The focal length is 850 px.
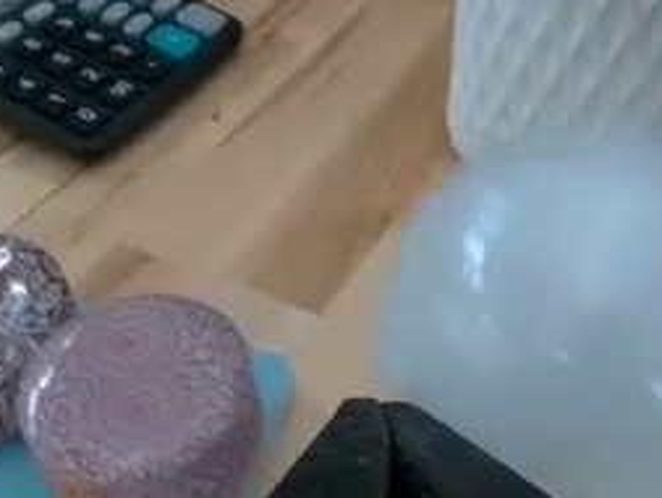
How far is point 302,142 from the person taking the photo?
36.2 centimetres

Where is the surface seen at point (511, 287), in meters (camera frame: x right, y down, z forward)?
(0.025, 0.005, 0.119)

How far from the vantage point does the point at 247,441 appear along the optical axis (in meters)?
0.214

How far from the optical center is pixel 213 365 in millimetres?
216

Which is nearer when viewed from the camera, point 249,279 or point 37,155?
point 249,279

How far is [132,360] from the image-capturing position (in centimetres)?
21.6

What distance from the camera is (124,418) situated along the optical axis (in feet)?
0.667

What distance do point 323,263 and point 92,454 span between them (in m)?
0.132

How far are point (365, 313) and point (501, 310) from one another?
175 millimetres

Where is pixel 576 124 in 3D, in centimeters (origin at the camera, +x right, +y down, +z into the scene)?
(8.1, -4.1, 28.8)

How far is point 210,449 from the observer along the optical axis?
202 millimetres

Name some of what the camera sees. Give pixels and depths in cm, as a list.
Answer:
- globe (608, 336): 11.3 cm

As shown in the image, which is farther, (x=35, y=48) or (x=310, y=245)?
(x=35, y=48)

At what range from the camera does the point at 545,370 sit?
114 mm

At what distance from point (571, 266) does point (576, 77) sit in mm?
176

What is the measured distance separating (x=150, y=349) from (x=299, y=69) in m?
0.218

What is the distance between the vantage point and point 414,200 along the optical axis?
13.18 inches

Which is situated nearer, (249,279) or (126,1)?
(249,279)
